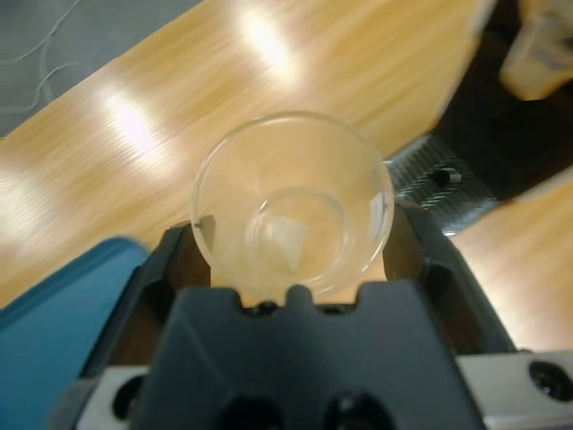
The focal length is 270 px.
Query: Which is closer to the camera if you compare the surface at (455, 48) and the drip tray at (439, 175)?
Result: The nearer one is the drip tray at (439, 175).
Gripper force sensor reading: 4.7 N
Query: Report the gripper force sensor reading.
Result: 4.7 N
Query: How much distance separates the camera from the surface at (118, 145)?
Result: 31.0 centimeters, roughly.
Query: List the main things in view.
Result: clear cup, gripper, wooden table, blue flat object, metal grate, dark machine, white cables
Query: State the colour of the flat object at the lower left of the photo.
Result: The flat object at the lower left is blue.
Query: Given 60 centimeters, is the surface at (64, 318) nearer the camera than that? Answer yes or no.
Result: Yes.
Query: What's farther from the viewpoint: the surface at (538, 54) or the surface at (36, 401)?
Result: The surface at (36, 401) is the farther one.
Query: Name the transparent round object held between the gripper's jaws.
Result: a clear cup
